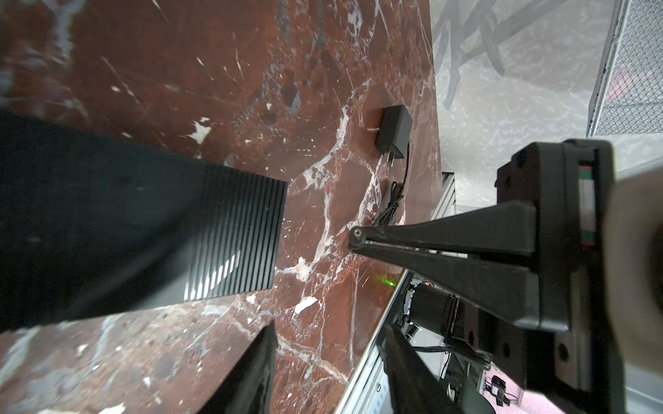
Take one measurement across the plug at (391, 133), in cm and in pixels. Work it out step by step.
Actual size ≈ 3.7 cm
Edges: (379, 131), (408, 137)
Size in the image = √((408 − 379)² + (137 − 131)²) = 30 px
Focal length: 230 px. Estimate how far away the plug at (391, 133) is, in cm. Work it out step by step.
Distance = focal length × actual size / size in the image = 230 × 3.7 / 30 = 28.4 cm
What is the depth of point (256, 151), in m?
0.162
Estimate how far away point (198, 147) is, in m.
0.133
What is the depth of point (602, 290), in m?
0.086
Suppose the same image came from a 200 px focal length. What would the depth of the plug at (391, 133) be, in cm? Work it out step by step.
Distance = focal length × actual size / size in the image = 200 × 3.7 / 30 = 24.7 cm
